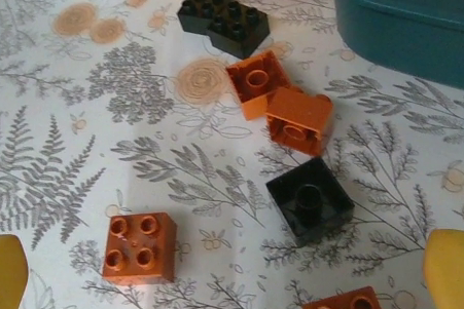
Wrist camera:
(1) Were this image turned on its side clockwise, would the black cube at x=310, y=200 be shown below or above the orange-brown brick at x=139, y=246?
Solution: below
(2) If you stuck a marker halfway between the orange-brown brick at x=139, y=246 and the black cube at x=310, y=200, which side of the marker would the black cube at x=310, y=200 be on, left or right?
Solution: right
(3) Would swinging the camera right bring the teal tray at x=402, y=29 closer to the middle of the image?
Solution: yes
